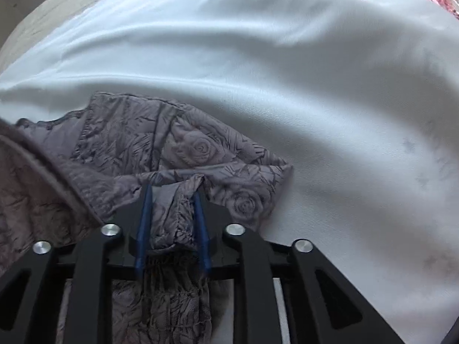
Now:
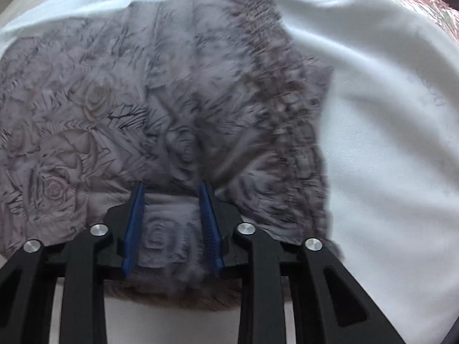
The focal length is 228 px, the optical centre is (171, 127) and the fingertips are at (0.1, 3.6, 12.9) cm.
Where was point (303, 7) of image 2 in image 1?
[263, 47]
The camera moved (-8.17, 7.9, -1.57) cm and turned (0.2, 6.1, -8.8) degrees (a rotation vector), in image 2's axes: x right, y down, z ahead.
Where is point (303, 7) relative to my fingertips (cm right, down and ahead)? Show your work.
Match in image 1: (263, 47)
Lens distortion: too large to triangulate
Estimated depth ≈ 19.9 cm
Right of the camera ≈ 14.9 cm
Down from the camera ≈ -13.6 cm
Offset = (right, down, depth) - fingertips = (14.9, -13.6, 19.9) - (0.1, 3.6, 12.9) = (14.8, -17.2, 7.0) cm
Would closing now pinch that exact spot? no
